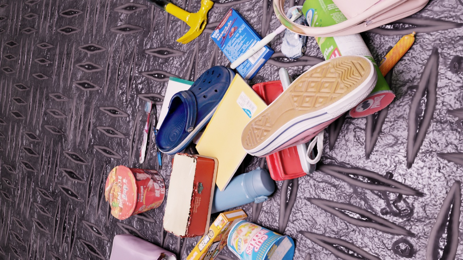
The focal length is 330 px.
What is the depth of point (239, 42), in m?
0.736
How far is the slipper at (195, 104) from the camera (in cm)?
76.1
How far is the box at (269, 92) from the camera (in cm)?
62.3
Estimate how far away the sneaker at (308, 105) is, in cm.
52.7
